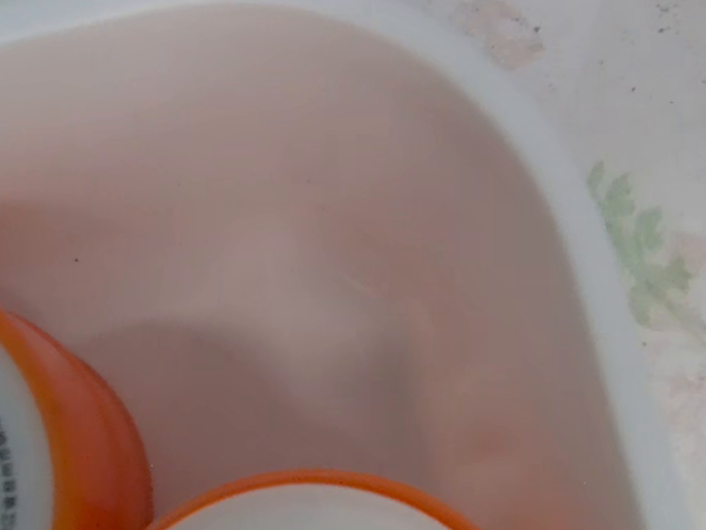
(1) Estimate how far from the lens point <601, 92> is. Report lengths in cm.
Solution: Its depth is about 16.5 centimetres.
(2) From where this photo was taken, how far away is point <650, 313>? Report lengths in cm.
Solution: It's 15.3 centimetres away.
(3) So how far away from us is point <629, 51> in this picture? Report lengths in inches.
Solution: 6.6 inches, roughly.
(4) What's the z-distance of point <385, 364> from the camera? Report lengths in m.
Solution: Depth: 0.146 metres.
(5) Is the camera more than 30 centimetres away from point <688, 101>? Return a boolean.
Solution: False
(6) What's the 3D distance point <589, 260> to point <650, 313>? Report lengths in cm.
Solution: It comes to 7.7 centimetres.
